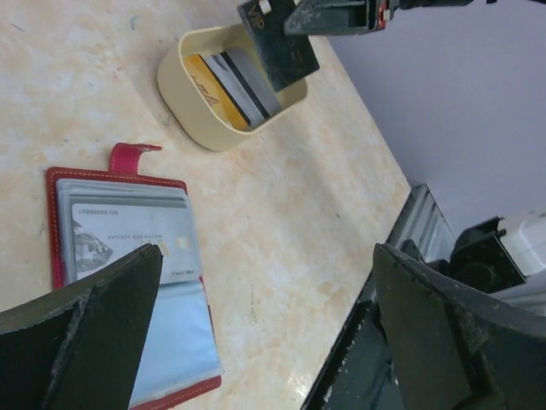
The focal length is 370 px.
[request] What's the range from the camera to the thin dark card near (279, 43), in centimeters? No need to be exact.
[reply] 35
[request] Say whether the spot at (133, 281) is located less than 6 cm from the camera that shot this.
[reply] No
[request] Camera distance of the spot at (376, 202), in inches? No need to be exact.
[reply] 22
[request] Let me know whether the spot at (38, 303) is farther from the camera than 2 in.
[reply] Yes
